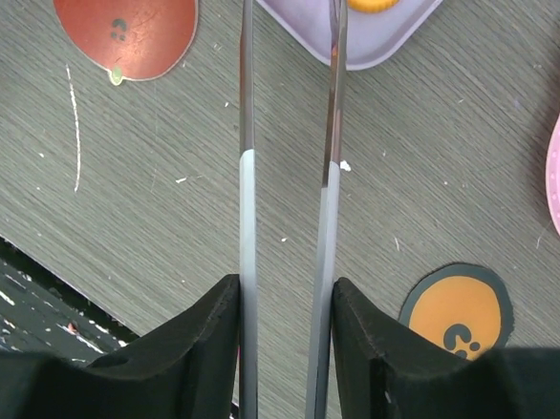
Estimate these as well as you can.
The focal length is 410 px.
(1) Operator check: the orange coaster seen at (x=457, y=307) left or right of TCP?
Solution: right
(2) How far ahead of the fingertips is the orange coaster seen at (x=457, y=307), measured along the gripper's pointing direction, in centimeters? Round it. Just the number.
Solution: 6
